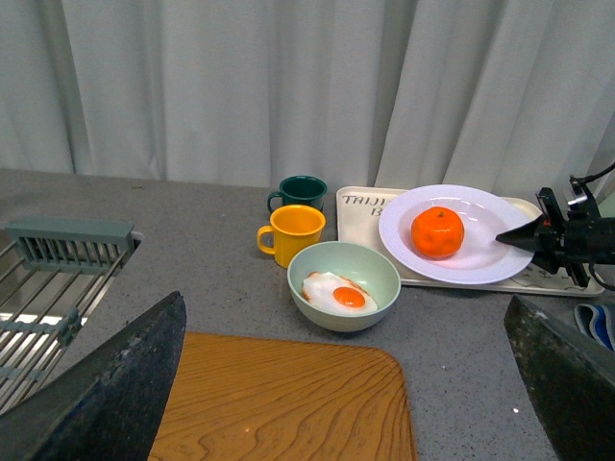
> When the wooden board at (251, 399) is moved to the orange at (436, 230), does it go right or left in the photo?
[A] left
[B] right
B
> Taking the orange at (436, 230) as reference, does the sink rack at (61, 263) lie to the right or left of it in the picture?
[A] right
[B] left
B
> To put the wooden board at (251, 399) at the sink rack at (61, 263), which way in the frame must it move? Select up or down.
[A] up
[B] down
A
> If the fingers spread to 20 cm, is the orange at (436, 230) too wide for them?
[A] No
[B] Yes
A
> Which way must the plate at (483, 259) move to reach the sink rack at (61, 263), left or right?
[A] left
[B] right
A
